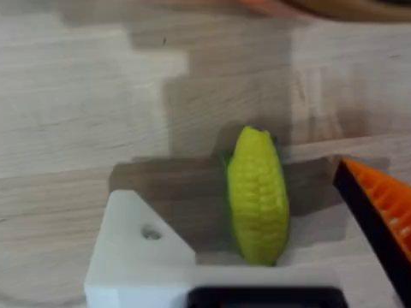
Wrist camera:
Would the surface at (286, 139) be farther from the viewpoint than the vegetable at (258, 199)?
yes
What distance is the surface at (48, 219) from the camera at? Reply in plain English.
From the lens, the surface at (48, 219) is about 7.2 inches away.
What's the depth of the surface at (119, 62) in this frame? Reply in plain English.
The z-distance from the camera to the surface at (119, 62) is 6.4 inches.
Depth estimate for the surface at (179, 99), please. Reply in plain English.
The surface at (179, 99) sits 6.9 inches from the camera.
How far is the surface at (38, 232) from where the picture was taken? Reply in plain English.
The depth at the surface at (38, 232) is 7.3 inches.
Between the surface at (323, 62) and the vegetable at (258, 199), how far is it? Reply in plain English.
The direct distance between the vegetable at (258, 199) and the surface at (323, 62) works out to 3.4 inches.
